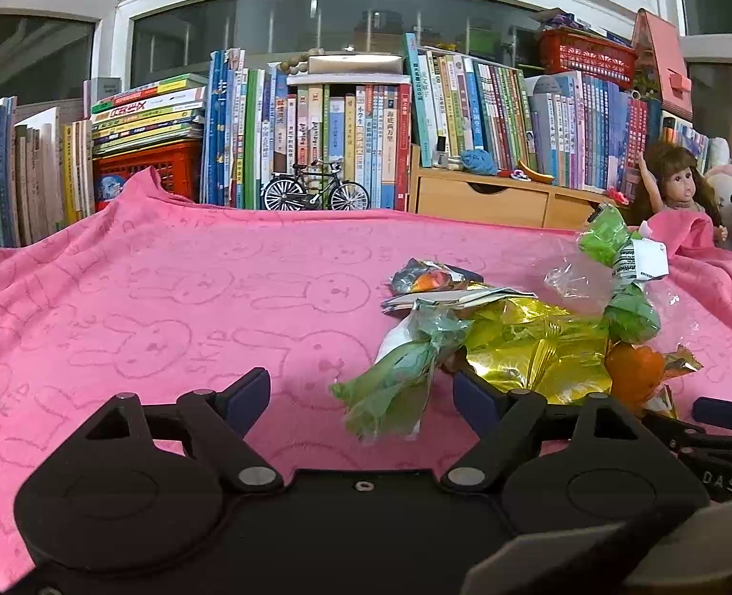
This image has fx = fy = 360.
Prompt: Quick one: depth of the point at [326, 463]? Reply in plain English.
Response: 16.9 cm.

Prompt: Which of the two, the point at [282, 11] or the point at [547, 239], is further from the camera? Reply in plain English.
Response: It would be the point at [282, 11].

Prompt: Depth of the point at [393, 15] from the viewer? Reply in plain English.
Response: Maybe 66.7 cm.

